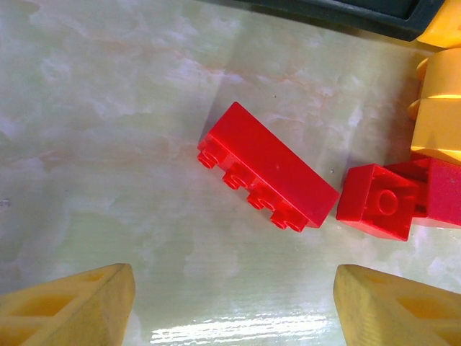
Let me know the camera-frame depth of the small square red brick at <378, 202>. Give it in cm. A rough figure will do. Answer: 14
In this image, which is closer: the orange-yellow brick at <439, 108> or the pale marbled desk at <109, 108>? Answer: pale marbled desk
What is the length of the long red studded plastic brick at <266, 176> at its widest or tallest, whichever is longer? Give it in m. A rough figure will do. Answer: 0.06
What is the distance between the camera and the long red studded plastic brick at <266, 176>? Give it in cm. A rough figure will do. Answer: 12
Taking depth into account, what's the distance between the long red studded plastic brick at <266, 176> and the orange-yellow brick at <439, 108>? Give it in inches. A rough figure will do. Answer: 4
